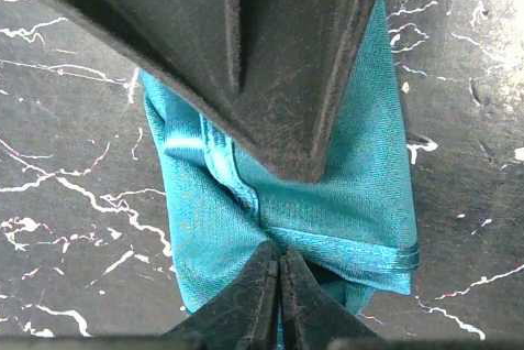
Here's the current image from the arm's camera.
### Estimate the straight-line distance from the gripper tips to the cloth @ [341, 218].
Close to 23 mm.

